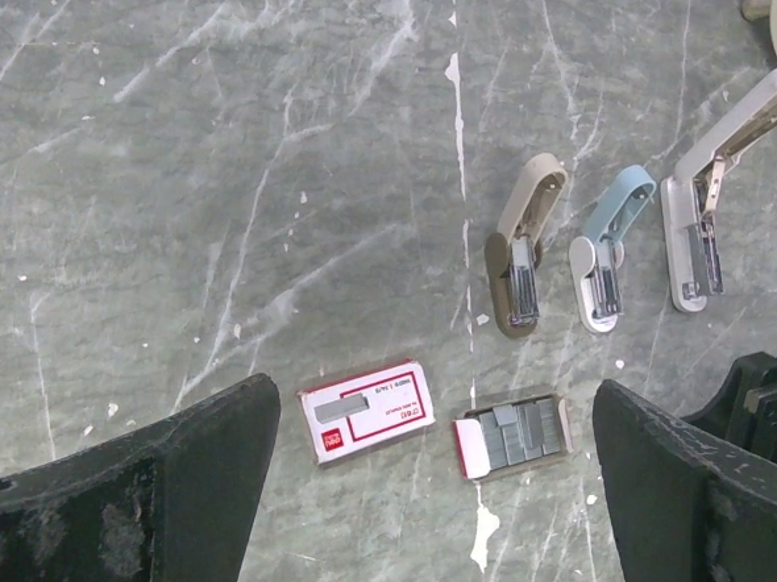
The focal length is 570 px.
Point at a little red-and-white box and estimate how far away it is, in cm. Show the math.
Pixel: (386, 389)
Opposite edges: (310, 428), (427, 392)
Apparent span = √((427 − 310)² + (428 − 392)²) = 122 px
Real span ≈ 6.6 cm
Depth = focal length × real span / apparent span = 570 × 6.6 / 122 = 30.8 cm
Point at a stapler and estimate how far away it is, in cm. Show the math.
Pixel: (595, 246)
Opposite edges: (583, 324), (627, 168)
Apparent span = √((627 − 583)² + (324 − 168)²) = 162 px
Real span ≈ 10.6 cm
Depth = focal length × real span / apparent span = 570 × 10.6 / 162 = 37.3 cm
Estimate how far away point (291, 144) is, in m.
0.319
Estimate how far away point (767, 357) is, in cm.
27.5
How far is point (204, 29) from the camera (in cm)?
30.6
